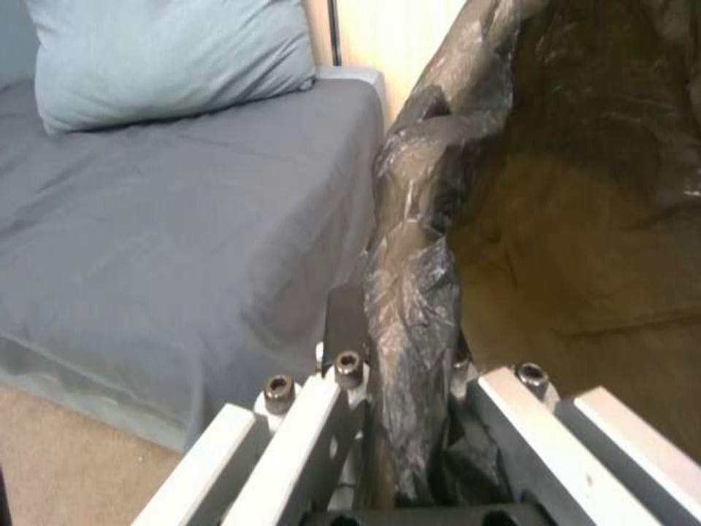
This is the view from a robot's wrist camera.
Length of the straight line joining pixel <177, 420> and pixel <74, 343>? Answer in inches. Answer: 5.4 inches.
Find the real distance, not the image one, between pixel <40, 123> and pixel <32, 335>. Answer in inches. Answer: 27.8 inches.
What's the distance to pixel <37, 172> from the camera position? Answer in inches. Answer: 27.6 inches.
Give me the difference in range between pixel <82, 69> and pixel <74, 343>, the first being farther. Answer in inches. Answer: 14.5 inches.
